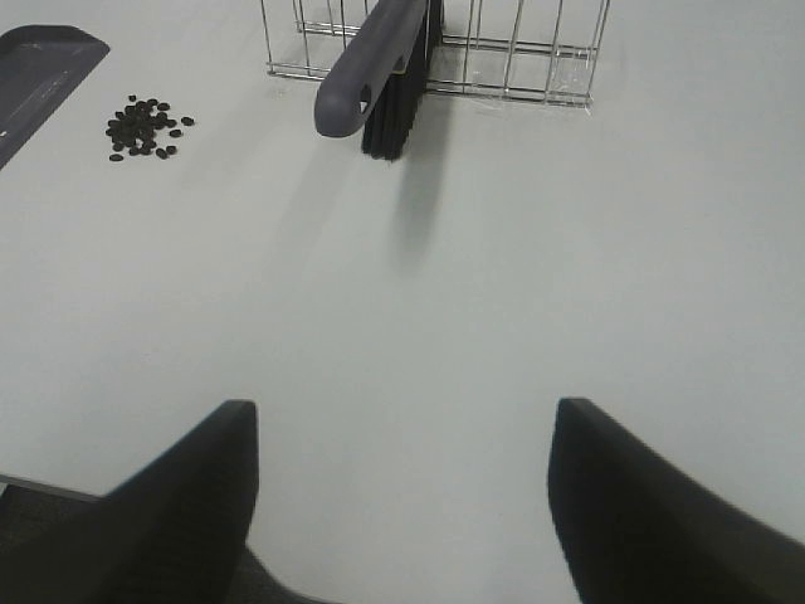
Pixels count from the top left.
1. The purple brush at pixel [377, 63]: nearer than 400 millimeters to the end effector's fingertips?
yes
